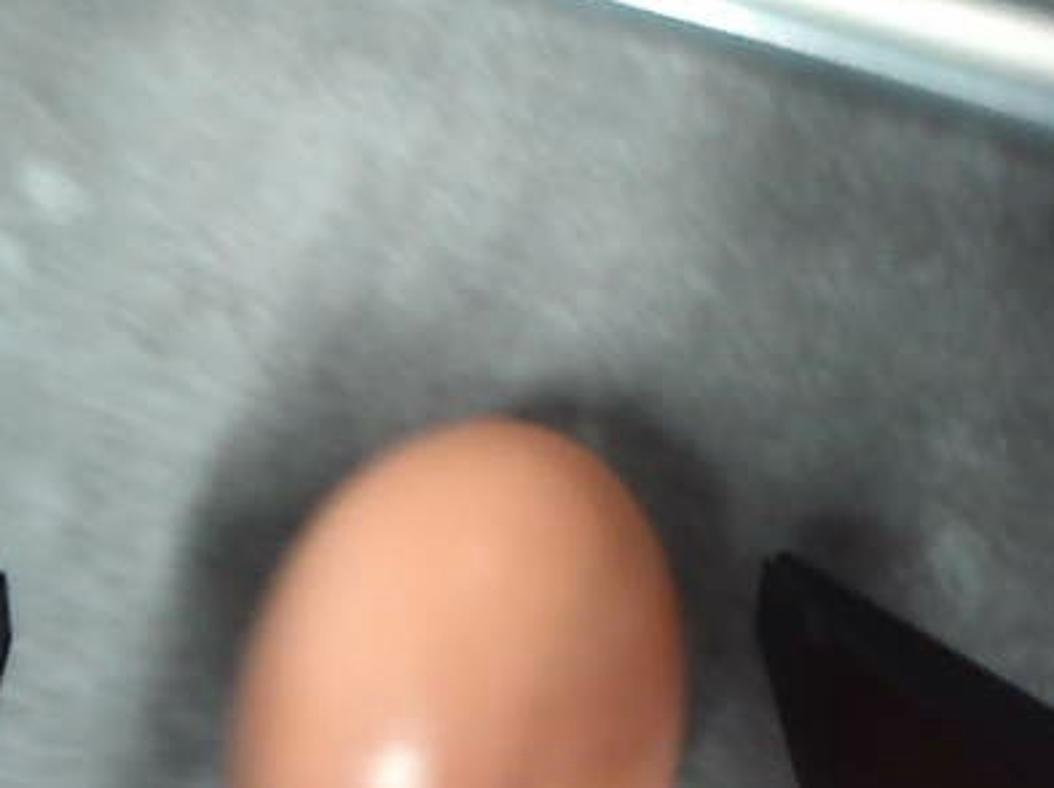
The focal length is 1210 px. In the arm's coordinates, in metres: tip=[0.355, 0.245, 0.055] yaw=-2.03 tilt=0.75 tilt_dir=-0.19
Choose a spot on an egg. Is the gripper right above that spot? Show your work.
Egg: at (457, 687)
Going straight down, the gripper lands at: (393, 597)
Error right in the picture ≈ 0.008 m
Error up in the picture ≈ -0.009 m
Picture right, in the arm's axes = (cos(yaw), sin(yaw)) = (cos(-2.03), sin(-2.03)) = (-0.443, -0.896)
Picture up, in the arm's axes = (-sin(yaw), cos(yaw)) = (0.896, -0.443)
Move = error right × picture right + error up × picture up = 0.008 × (-0.443, -0.896) + (-0.009) × (0.896, -0.443) = (-0.012, -0.003) m
Goal = tip + move = (0.355, 0.245) + (-0.012, -0.003) = (0.343, 0.242) m
Length of the move = √((-0.012)² + (-0.003)²) = 0.012 m
Lined up (within 0.02 m)? 0.012 < 0.02, so yes
